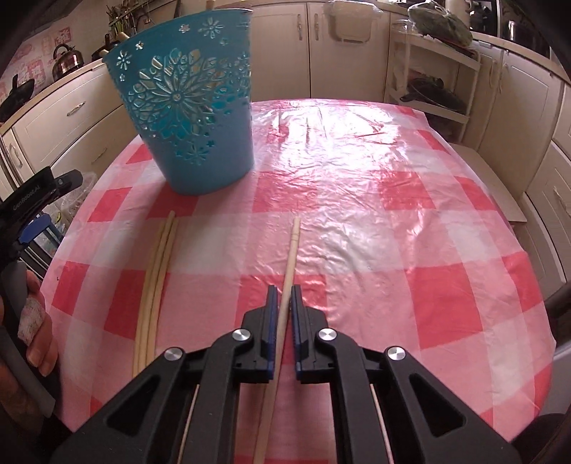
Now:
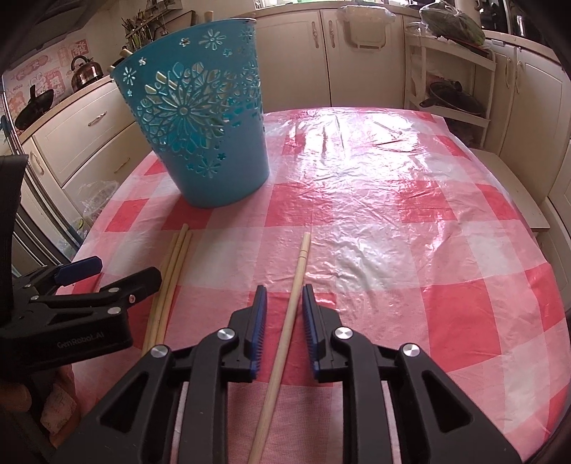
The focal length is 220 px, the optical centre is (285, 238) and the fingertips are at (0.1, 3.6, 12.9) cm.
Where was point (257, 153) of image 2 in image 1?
[245, 141]
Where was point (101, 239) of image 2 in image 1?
[84, 230]
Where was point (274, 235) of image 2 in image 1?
[262, 220]
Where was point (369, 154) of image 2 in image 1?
[352, 145]
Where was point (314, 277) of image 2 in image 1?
[303, 260]
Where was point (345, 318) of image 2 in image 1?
[336, 298]
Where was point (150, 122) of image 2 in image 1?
[141, 108]
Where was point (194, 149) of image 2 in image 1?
[184, 135]
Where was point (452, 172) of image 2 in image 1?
[431, 164]
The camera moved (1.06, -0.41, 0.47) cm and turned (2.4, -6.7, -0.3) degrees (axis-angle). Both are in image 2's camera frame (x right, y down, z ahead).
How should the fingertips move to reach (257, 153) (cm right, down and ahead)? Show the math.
Match in image 1: (245, 141)
Lens distortion: too large to triangulate
Estimated depth ≈ 18.9 cm
Right of the camera ≈ -2.6 cm
Down from the camera ≈ -7.8 cm
From the fingertips = (right, down, depth) - fingertips = (-2.6, -7.8, 18.9) - (0.1, 3.6, 12.9) = (-2.7, -11.4, 6.0) cm
Would the fingertips close on that exact spot? no
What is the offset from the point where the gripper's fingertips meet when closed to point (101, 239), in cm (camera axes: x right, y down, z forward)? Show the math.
Match in image 1: (84, 230)
Lens distortion: too large to triangulate
Estimated depth ≈ 20.4 cm
Right of the camera ≈ -23.3 cm
Down from the camera ≈ 0.1 cm
From the fingertips = (right, down, depth) - fingertips = (-23.3, 0.1, 20.4) - (0.1, 3.6, 12.9) = (-23.4, -3.5, 7.5) cm
Would the fingertips close on that exact spot? no
